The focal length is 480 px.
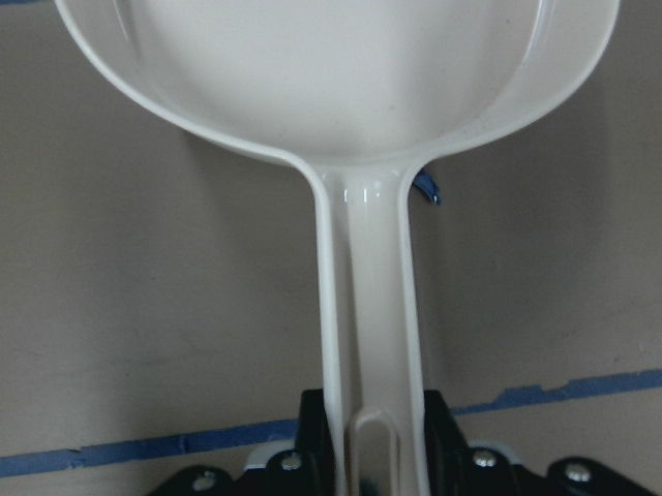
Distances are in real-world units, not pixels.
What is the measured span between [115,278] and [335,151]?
12.8 cm

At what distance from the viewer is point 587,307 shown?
0.852 ft

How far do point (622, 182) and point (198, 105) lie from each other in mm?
228

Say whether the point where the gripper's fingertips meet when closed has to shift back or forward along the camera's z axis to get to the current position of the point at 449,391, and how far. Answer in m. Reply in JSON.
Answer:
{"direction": "forward", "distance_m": 0.091}

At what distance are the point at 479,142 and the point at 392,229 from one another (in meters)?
0.05

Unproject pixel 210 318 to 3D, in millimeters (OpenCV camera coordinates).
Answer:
(-63, 35, 244)

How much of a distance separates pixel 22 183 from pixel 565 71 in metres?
0.25

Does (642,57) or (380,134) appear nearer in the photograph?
(380,134)

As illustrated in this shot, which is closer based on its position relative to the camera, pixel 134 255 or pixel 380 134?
pixel 380 134

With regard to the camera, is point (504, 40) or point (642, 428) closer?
point (504, 40)

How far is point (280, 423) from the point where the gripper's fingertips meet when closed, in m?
0.10

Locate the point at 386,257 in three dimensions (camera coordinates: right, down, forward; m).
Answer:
(0.017, 0.002, 0.152)

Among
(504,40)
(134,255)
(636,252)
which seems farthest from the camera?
(636,252)

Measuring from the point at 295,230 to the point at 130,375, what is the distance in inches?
4.32

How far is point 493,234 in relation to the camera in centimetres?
25.8

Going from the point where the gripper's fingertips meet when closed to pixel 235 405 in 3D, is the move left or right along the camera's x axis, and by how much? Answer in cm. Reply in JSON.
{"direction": "left", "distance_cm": 6.2}

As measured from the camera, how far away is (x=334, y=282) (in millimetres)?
150

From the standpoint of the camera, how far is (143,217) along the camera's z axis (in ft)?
0.80

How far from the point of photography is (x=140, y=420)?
239 millimetres

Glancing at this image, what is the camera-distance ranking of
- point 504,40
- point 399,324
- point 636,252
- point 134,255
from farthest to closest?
1. point 636,252
2. point 134,255
3. point 504,40
4. point 399,324

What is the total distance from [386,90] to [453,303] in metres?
0.11

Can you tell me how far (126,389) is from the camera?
0.24 meters

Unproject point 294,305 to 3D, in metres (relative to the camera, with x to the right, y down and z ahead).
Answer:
(-0.020, 0.029, 0.248)

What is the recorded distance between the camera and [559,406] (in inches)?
10.05

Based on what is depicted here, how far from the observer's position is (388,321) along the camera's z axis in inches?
5.87

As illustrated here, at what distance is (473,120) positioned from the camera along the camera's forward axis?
0.21 m

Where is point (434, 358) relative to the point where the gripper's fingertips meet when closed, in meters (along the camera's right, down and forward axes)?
(0.041, -0.001, 0.092)
